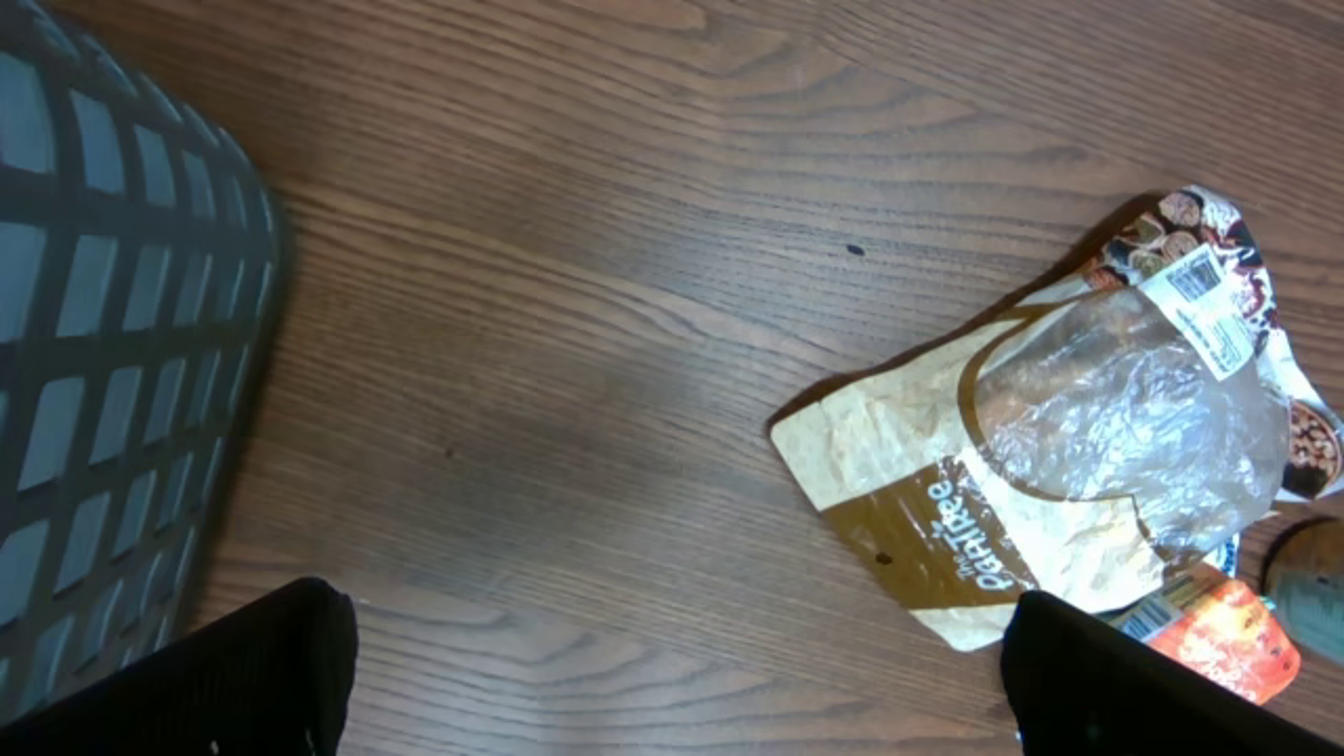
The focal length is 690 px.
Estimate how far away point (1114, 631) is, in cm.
7.8
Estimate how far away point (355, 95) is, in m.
0.289
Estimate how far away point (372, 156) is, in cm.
29.2
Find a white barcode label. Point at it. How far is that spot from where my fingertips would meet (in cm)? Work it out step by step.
Where the fingertips would meet: at (667, 621), depth ≈ 9.5 cm
White barcode label: at (1191, 292), depth ≈ 28.1 cm
Forward = object depth - fingertip depth = 28.1 - 9.5 = 18.6 cm
Right of the fingertips ≈ 21.6 cm
Down from the fingertips ≈ -7.0 cm
Straight-line distance = √(forward² + right² + down²) = √(18.6² + 21.6² + (-7.0)²) = 29.4 cm
